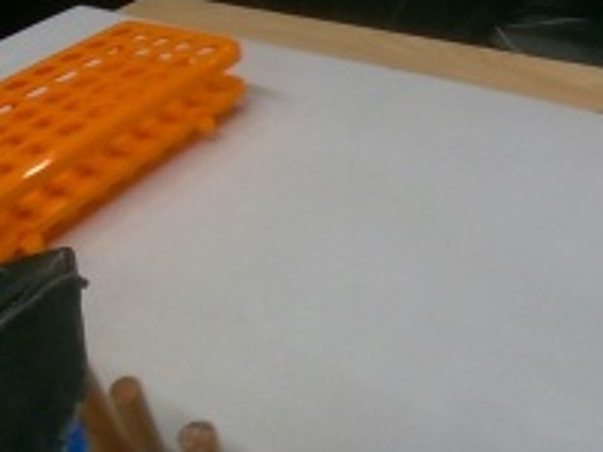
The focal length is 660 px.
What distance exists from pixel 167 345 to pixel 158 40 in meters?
0.255

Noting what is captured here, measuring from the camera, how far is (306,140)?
1.391ft

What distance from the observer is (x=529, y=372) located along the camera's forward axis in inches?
10.13

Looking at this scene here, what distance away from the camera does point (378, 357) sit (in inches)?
10.84

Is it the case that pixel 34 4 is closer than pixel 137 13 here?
No

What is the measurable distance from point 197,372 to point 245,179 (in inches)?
5.75

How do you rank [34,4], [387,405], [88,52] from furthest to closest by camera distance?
[34,4] > [88,52] > [387,405]

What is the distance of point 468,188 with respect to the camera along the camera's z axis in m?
0.358

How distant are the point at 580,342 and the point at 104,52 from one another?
36.3cm

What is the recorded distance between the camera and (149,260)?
351 mm

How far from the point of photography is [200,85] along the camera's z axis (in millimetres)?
427

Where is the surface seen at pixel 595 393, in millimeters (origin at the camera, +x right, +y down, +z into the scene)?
(113, 64, 244)

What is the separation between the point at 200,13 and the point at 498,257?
0.483 m

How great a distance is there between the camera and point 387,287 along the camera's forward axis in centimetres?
30.7

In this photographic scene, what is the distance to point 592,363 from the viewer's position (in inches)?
10.03

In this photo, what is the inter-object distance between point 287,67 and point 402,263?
24.6 cm

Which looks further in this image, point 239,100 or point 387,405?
point 239,100

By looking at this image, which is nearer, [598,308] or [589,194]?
[598,308]

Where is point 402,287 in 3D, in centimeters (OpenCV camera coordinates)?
(4.8, 2.9, 30.5)

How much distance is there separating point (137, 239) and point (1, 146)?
95mm

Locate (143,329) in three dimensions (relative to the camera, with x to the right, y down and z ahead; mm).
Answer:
(-74, 49, 311)

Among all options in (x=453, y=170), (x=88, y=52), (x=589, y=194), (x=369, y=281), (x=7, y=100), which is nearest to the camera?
(x=369, y=281)

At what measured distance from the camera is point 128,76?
43.4 centimetres
